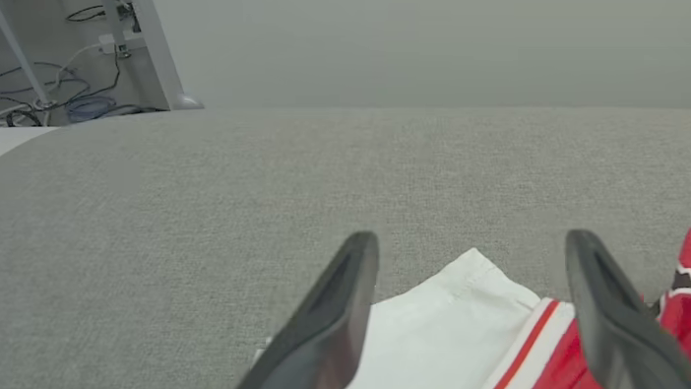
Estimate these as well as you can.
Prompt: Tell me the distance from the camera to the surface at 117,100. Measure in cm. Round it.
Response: 134 centimeters.

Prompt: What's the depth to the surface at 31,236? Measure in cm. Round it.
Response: 33 centimeters.

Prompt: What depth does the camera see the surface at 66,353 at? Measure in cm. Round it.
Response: 25 centimeters.

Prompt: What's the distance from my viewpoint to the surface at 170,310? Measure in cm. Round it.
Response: 26 centimeters.

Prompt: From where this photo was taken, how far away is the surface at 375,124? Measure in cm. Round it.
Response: 39 centimeters.

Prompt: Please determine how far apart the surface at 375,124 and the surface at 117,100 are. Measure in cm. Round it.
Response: 113 centimeters.

